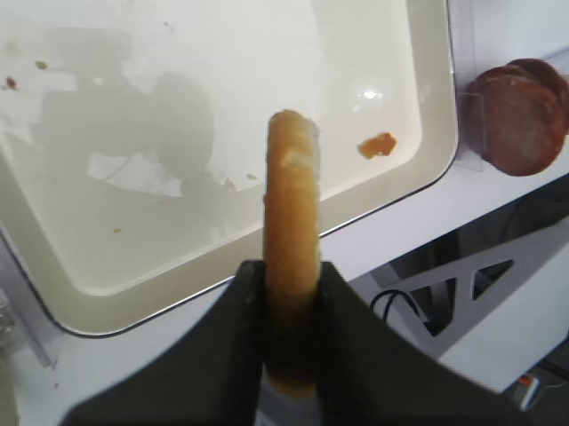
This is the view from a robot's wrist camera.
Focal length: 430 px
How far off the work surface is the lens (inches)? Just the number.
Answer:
9.1
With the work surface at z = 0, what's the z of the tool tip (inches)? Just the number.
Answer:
5.4
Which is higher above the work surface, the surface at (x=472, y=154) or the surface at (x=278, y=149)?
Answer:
surface at (x=278, y=149)
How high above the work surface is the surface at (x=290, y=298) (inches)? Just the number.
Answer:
6.0
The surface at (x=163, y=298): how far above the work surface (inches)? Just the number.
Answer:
0.6
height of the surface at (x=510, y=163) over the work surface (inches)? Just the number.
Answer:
2.0
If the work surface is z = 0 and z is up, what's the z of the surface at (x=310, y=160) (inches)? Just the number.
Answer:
5.6
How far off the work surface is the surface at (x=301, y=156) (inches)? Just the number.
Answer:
5.6
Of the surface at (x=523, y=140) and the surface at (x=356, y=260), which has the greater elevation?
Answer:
surface at (x=523, y=140)
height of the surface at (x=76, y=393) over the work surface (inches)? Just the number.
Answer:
0.0
